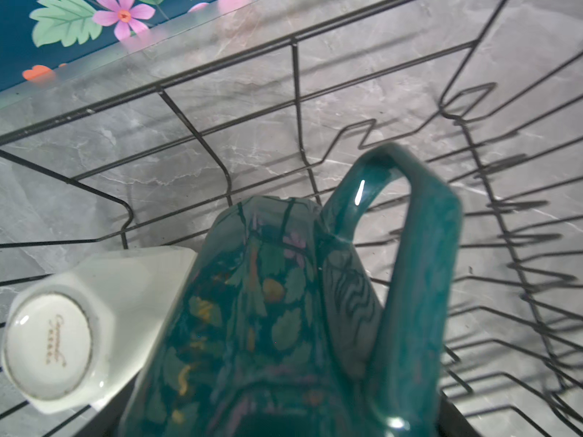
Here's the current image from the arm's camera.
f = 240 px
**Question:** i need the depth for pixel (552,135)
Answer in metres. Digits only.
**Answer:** 0.247

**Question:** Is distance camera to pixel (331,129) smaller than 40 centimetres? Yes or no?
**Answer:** Yes.

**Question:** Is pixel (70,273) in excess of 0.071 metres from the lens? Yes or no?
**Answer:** Yes.

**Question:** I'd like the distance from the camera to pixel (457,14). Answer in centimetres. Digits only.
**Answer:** 26.2

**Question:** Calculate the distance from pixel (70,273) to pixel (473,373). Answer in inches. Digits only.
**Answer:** 12.4

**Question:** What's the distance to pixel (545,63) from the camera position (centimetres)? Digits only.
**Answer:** 25.5

